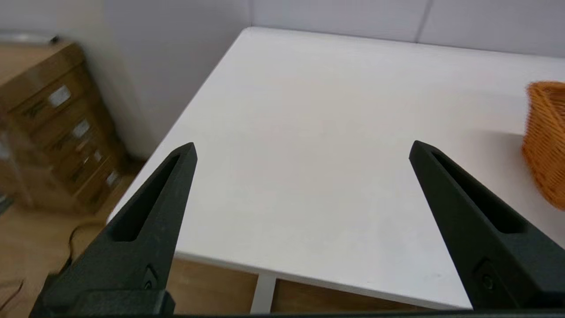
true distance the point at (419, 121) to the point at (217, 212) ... 13.3 inches
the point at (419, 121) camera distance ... 17.6 inches
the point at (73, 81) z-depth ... 30.3 inches
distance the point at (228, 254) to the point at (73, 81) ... 30.5 inches
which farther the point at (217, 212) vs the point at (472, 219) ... The point at (217, 212)
